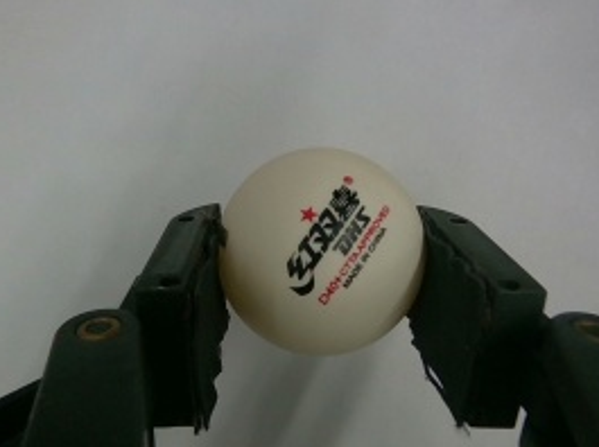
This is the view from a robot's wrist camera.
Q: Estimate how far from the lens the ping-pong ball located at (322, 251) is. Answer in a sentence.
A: Its depth is about 0.072 m.
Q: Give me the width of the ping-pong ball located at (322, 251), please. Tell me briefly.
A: 0.032 m wide.
